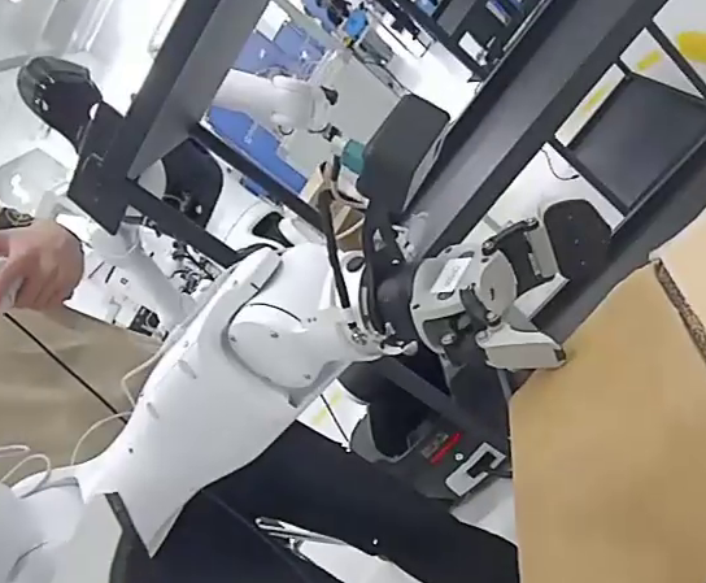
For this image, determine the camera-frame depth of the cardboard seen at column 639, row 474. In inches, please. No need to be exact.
Approximately 10in.
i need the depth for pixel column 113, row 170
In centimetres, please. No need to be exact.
Approximately 76cm.
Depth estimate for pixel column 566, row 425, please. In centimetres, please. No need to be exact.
Approximately 31cm.
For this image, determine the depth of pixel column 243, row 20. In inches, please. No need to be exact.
Approximately 34in.
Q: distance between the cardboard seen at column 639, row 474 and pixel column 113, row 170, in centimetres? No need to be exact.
Approximately 66cm.
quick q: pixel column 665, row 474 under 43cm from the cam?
Yes.
